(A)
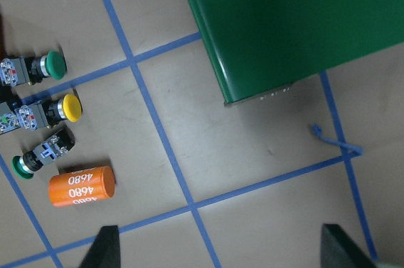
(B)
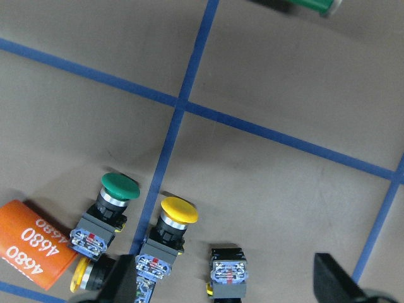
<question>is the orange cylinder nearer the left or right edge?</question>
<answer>left</answer>
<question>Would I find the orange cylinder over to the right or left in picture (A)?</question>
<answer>left</answer>
